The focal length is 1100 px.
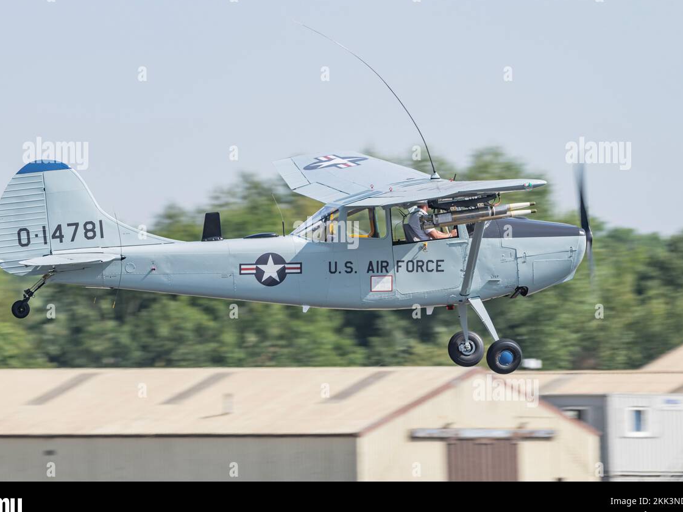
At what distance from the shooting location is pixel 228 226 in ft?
153

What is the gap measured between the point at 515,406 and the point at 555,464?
1489mm

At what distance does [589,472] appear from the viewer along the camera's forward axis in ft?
79.8

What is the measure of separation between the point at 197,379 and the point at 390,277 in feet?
33.2

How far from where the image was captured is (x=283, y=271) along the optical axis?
1697 centimetres

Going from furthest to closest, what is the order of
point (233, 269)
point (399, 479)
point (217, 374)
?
point (217, 374)
point (399, 479)
point (233, 269)

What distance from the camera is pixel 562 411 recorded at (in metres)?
28.5

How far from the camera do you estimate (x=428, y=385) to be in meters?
24.2

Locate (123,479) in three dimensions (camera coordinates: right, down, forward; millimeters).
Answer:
(-4456, 4581, 22464)

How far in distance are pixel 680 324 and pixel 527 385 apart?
80.9 ft

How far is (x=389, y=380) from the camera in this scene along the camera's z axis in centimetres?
2493

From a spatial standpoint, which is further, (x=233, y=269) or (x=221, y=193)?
(x=221, y=193)

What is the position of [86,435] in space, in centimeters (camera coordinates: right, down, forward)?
(-540, 380, 2319)

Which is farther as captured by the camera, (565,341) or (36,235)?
(565,341)

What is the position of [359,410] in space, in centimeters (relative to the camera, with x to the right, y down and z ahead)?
(37, 324, 2305)

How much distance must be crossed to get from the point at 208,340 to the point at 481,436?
74.1ft

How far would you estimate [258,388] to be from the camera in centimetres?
2491

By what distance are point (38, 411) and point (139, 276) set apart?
9.31 meters

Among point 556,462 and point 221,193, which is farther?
point 221,193

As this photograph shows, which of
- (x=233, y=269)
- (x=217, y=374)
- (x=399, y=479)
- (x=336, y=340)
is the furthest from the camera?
(x=336, y=340)

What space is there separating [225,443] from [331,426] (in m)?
2.19

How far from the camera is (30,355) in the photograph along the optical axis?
47.1 m

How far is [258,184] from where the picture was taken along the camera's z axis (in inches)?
1970
